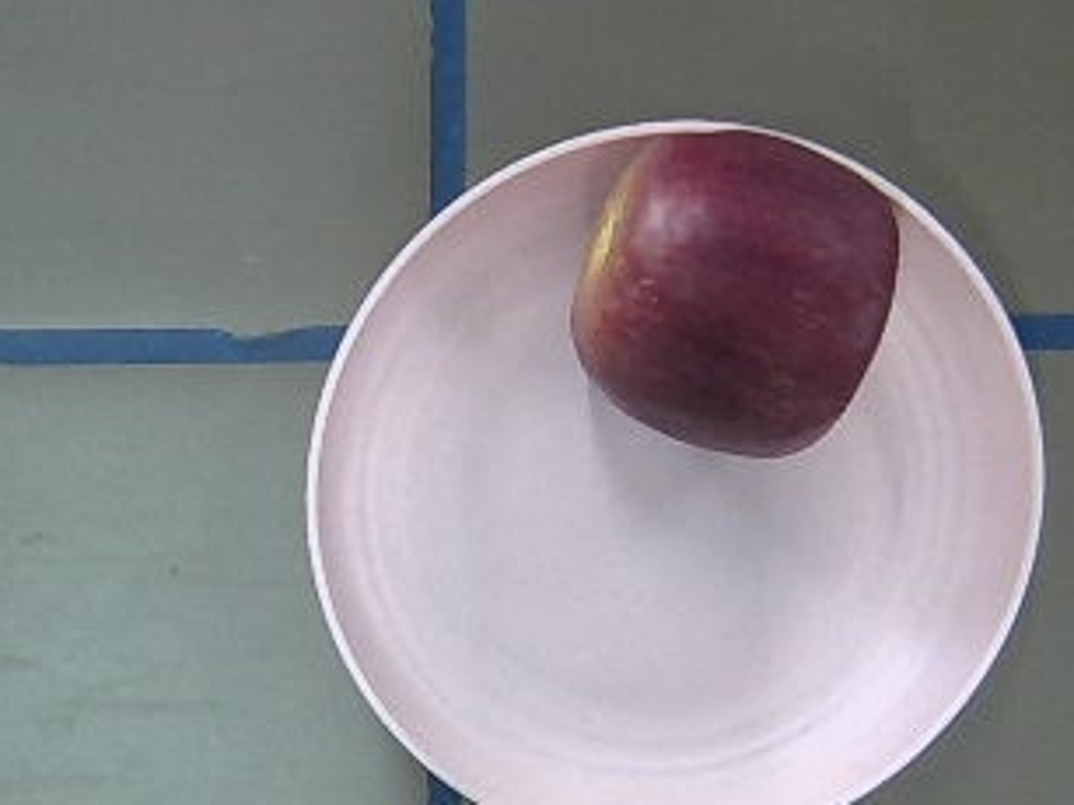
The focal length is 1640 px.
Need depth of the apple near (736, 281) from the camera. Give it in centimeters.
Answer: 37.7
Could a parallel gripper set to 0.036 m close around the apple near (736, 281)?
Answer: No
